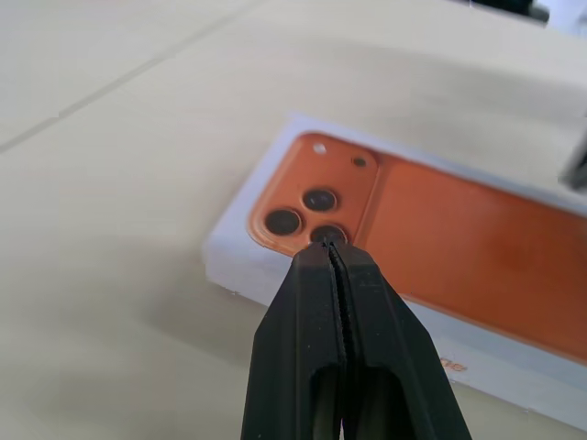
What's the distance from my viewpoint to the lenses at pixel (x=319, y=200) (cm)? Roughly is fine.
14 centimetres or so.
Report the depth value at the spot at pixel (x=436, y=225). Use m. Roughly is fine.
0.14 metres or so.
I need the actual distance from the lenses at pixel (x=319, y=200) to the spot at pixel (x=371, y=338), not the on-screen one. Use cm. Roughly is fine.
Straight line: 8 centimetres.
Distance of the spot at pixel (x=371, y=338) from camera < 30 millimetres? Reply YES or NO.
NO
